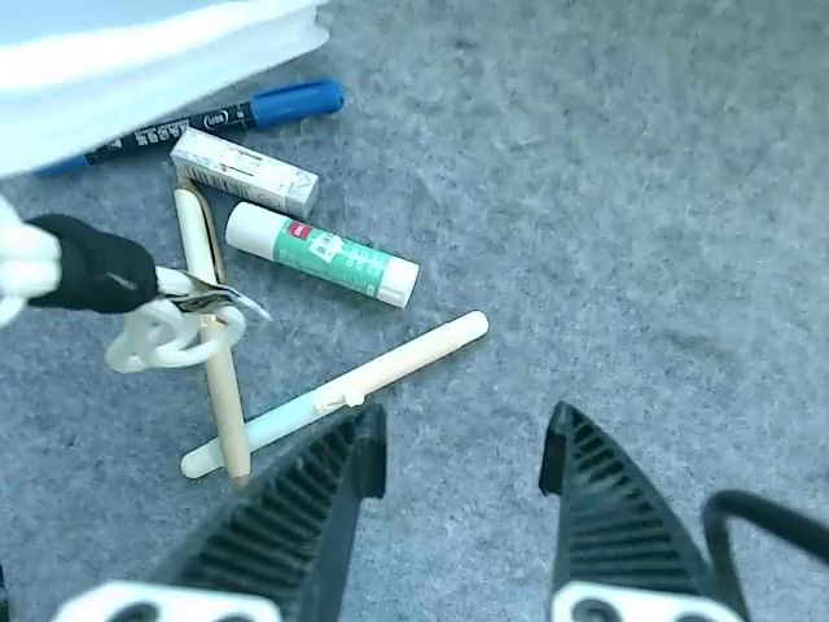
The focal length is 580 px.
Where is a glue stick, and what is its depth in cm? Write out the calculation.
Position in the image: (261, 232)
Edges: (228, 220), (412, 287)
Size in the image = sqrt((412 - 228)^2 + (287 - 220)^2) = 196 px
Physical size: about 8.4 cm
Depth = focal length * physical size / size in the image = 580 * 8.4 / 196 = 24.9 cm
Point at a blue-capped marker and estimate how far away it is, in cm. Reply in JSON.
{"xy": [294, 103], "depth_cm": 26.1}
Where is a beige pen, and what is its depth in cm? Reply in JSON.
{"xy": [205, 266], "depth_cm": 25.5}
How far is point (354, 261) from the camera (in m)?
0.243
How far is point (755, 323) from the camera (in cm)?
26.0
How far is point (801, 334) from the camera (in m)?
0.260
